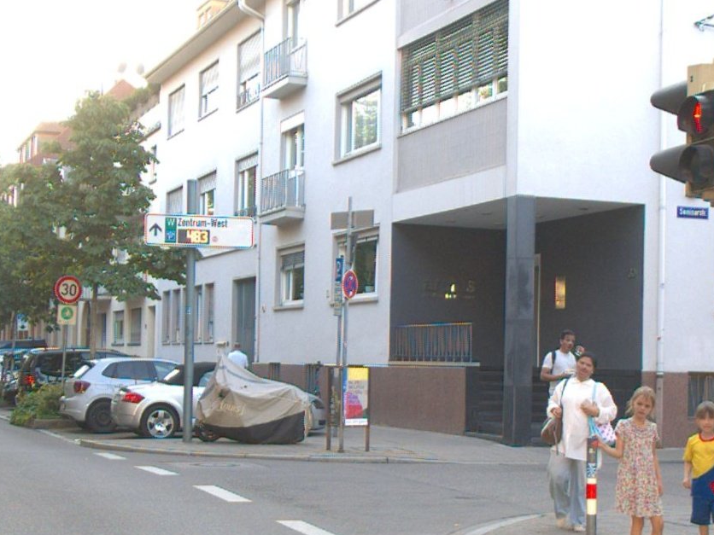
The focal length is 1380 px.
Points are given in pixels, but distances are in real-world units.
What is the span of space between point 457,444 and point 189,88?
24453mm

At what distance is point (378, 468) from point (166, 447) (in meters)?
4.60

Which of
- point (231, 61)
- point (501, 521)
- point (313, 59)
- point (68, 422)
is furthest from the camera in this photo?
point (231, 61)

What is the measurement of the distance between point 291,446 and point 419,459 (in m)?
2.37

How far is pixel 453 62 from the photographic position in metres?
26.4

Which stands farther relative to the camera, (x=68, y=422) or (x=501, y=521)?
(x=68, y=422)

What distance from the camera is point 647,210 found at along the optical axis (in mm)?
24236

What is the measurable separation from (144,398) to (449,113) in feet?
25.4

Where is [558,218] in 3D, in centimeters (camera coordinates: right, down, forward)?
(392, -90, 2713)

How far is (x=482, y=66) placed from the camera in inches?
1000

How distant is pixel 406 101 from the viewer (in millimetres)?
28511

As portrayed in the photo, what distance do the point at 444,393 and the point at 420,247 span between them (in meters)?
3.86

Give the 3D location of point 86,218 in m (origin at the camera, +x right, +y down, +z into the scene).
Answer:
(-5.69, -1.00, 28.94)

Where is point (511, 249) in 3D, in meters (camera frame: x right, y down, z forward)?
(2.60, -0.29, 23.52)

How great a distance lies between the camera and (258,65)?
38.4 meters

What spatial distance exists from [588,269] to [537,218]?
169 cm

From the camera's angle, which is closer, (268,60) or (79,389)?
(79,389)

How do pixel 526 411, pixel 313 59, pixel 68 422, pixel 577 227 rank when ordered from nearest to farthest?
1. pixel 526 411
2. pixel 577 227
3. pixel 68 422
4. pixel 313 59

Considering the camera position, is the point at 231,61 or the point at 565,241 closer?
the point at 565,241

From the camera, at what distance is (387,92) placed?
28988 mm

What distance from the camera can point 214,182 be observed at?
41962mm

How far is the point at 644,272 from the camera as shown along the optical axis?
80.1ft

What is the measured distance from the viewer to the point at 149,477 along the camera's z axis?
1598 cm
